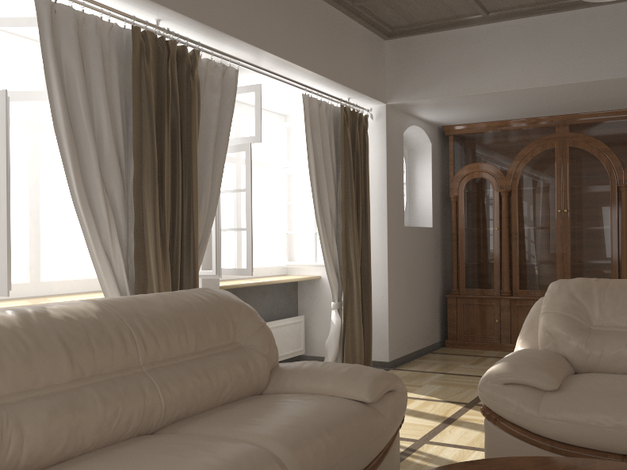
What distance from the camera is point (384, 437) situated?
2823 mm

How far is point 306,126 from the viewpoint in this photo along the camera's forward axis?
5.22m

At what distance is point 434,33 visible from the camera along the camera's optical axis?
593 cm

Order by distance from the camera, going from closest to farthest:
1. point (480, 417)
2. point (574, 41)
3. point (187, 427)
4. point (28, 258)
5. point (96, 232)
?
point (187, 427)
point (96, 232)
point (28, 258)
point (480, 417)
point (574, 41)

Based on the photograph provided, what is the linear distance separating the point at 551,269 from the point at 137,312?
17.0ft

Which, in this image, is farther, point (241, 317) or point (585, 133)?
point (585, 133)

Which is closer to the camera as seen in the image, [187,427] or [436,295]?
[187,427]

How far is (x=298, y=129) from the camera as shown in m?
6.54

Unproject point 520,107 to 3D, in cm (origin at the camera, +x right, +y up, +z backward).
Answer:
(186, 115, -637)

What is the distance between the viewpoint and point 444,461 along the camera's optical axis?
3519 mm

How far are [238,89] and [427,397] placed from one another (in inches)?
101

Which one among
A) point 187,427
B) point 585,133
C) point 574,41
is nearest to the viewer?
point 187,427

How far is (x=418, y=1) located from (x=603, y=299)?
279cm

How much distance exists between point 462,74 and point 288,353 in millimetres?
2786

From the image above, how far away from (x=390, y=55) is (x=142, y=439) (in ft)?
15.1

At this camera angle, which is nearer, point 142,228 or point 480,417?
point 142,228

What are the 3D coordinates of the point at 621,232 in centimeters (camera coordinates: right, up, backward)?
(287, 2, -663)

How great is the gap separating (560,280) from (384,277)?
7.97 ft

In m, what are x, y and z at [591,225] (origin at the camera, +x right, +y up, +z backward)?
(2.63, 0.09, -6.69)

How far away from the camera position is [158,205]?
11.9ft

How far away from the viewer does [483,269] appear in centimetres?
718

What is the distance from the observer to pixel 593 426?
2.94 meters

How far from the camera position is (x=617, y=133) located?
6596 millimetres
